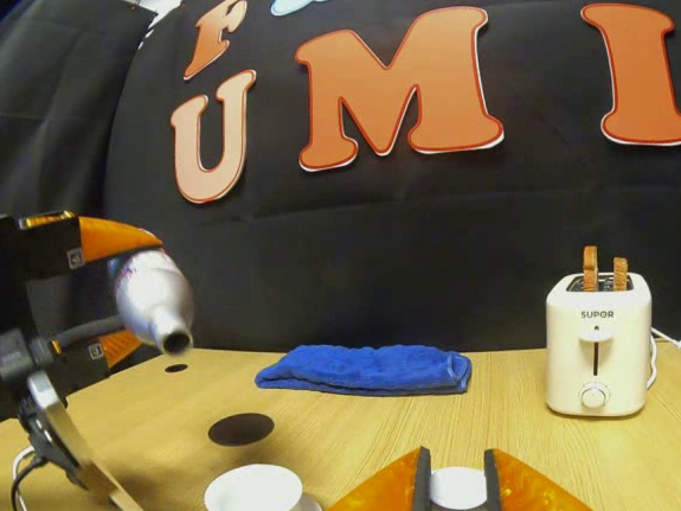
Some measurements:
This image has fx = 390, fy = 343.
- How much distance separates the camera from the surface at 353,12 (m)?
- About 0.65 m
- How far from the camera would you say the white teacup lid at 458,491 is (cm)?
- About 11 cm
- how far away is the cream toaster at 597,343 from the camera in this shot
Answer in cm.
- About 31 cm
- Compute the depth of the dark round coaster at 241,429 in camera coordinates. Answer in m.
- About 0.47 m
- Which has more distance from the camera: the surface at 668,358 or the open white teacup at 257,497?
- The surface at 668,358
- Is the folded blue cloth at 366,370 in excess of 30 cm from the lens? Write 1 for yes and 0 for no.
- 1
